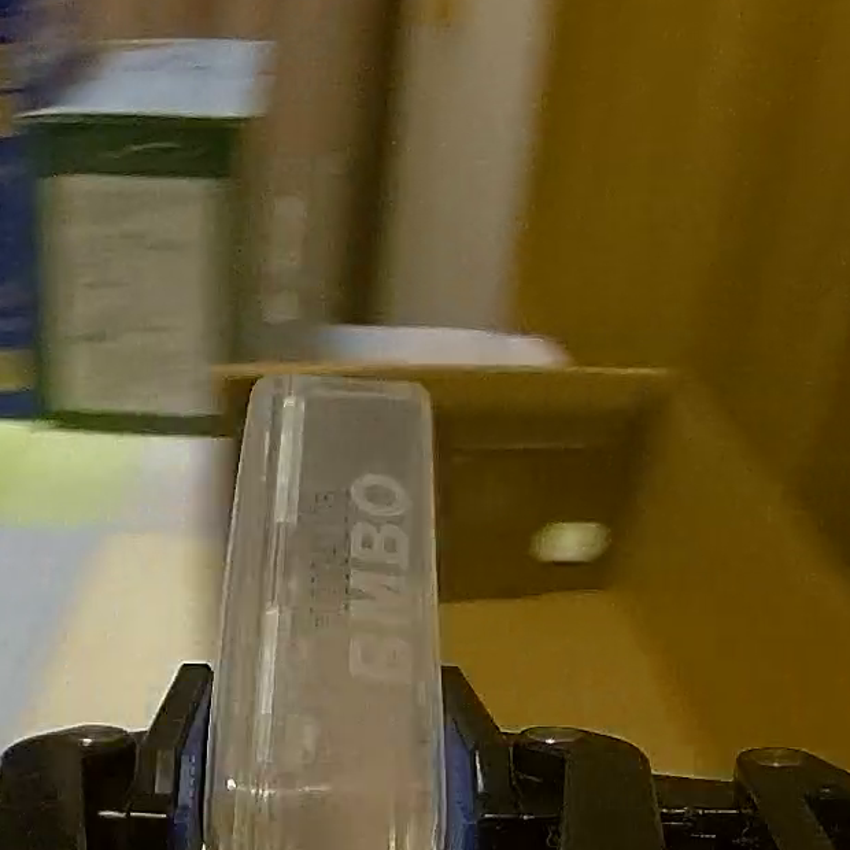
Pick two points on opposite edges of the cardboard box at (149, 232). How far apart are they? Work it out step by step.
Real span ~ 11.1 cm
Edges: (40, 223), (243, 240)
Span in the image = sqrt((243 - 40)**2 + (240 - 223)**2) = 204 px
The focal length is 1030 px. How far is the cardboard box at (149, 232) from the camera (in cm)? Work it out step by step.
Depth = focal length * real span / span in the image = 1030 * 11.1 / 204 = 56.0 cm
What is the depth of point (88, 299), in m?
0.556
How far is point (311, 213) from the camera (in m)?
1.460
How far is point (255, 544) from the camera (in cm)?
13.2
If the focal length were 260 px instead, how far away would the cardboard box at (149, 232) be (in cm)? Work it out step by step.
Depth = focal length * real span / span in the image = 260 * 11.1 / 204 = 14.1 cm
